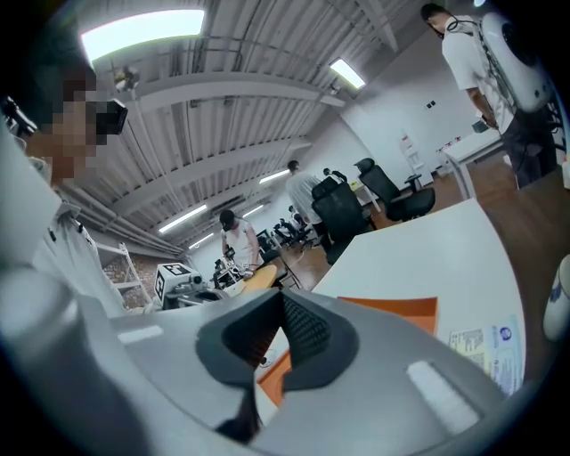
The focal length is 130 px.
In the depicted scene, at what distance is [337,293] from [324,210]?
3.832 feet

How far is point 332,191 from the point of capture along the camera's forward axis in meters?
1.411

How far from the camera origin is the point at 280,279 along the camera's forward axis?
75.21 inches

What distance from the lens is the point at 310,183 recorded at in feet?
5.170

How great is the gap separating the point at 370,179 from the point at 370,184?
7.7 centimetres

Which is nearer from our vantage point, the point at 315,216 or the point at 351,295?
the point at 351,295

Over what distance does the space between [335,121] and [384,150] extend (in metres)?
1.429

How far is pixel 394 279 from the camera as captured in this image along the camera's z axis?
0.960 feet

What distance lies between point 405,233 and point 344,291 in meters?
0.328

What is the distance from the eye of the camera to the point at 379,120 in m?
2.102

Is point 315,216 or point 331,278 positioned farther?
point 315,216

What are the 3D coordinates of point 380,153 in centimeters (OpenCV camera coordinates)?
(218.9, -161.2, 245.1)

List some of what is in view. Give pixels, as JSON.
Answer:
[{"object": "printed white packet", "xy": [486, 346]}]

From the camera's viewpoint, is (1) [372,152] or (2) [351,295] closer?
(2) [351,295]

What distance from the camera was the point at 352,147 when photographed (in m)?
2.894

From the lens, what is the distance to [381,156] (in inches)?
97.05

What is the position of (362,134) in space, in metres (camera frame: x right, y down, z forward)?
(1.811, -2.091, 2.527)

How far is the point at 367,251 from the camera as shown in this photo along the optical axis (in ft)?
1.672
